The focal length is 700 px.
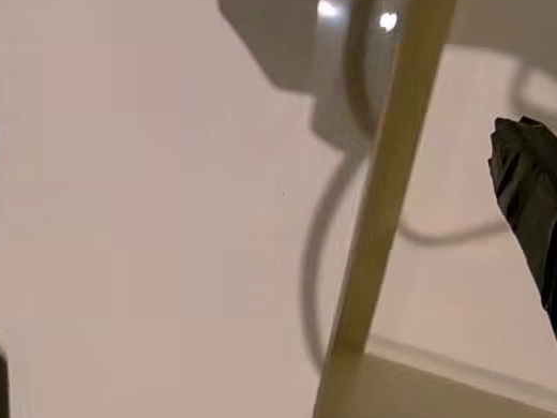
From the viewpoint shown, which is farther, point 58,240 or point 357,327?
point 357,327

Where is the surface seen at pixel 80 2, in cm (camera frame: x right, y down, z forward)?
(-8.0, -8.4, 27.3)

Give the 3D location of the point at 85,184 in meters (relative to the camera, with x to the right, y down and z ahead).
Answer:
(-0.089, -0.011, 0.318)

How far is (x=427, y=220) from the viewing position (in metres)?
0.397

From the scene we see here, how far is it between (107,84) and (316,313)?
13.4 cm

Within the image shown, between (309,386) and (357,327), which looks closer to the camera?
(309,386)

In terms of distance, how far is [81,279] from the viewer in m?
0.346

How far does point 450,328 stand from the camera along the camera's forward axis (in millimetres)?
428

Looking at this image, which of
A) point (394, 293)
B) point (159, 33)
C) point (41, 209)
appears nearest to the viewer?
point (159, 33)

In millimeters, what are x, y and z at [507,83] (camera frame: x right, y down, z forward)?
(107, -61, 348)

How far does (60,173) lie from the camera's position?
319 mm

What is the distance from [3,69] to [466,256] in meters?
0.260

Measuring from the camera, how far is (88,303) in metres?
0.354

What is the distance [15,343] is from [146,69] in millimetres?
197

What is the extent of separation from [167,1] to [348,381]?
0.855 feet

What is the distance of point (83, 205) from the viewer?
0.324 meters

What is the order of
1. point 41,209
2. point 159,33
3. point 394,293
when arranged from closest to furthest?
point 159,33 < point 41,209 < point 394,293

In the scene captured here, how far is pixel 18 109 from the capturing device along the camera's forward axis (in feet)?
1.013

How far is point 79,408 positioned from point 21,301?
73 millimetres

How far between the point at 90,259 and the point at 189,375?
7.6 centimetres

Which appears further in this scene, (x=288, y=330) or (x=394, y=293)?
(x=394, y=293)

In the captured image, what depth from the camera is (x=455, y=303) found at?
41.9cm

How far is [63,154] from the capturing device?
0.313m
